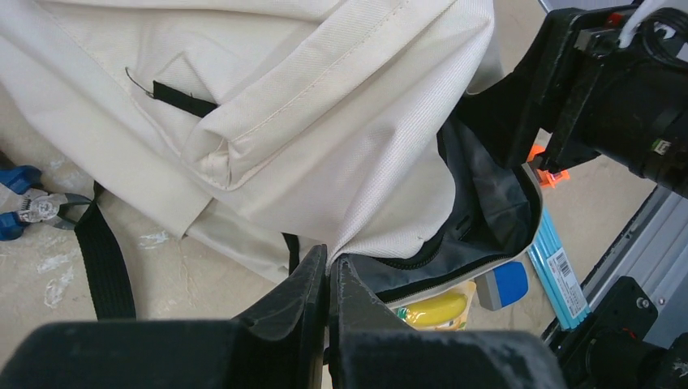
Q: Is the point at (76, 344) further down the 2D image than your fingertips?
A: Yes.
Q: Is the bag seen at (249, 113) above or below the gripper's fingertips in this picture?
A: Above.
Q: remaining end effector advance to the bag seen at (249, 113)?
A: 3.0 inches.
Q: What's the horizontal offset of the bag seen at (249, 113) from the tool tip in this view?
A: 1.8 inches left.
